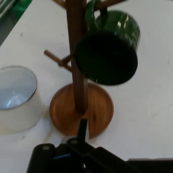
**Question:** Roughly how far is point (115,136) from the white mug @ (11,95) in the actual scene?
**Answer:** That's roughly 10 in.

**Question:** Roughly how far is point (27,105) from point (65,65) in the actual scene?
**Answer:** That's roughly 5 in.

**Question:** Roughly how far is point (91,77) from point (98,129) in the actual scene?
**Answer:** That's roughly 7 in.

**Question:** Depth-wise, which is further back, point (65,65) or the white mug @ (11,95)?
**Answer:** The white mug @ (11,95).

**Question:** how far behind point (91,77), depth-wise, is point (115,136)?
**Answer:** 6 in behind.

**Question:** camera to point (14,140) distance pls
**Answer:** Roughly 19 in.

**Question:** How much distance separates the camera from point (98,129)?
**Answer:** 19 in, roughly.

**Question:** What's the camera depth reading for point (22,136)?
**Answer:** Point (22,136) sits about 19 in away.

